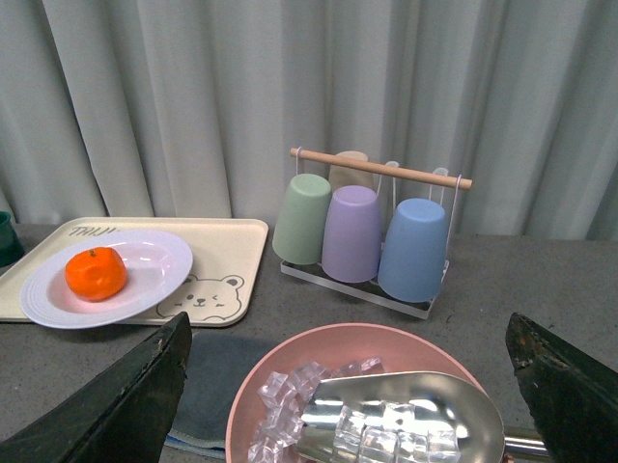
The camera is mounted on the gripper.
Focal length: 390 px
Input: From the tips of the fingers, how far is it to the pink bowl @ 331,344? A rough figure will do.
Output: roughly 27 centimeters
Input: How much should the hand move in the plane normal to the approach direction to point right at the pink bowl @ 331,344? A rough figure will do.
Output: 1 centimeter right, 20 centimeters down
